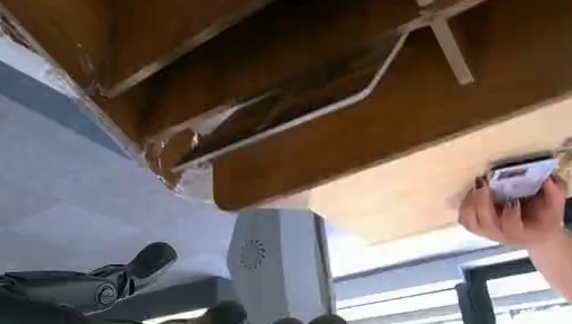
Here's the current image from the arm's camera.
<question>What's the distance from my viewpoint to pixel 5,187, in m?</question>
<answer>1.93</answer>
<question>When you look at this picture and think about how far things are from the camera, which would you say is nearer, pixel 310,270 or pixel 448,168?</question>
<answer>pixel 448,168</answer>
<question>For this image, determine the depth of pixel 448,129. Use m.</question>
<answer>0.15</answer>
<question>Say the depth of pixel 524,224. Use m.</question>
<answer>0.57</answer>
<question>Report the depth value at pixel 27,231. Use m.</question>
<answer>2.33</answer>
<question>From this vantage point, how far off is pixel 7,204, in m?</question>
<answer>2.07</answer>
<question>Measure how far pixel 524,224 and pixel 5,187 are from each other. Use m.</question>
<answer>1.99</answer>
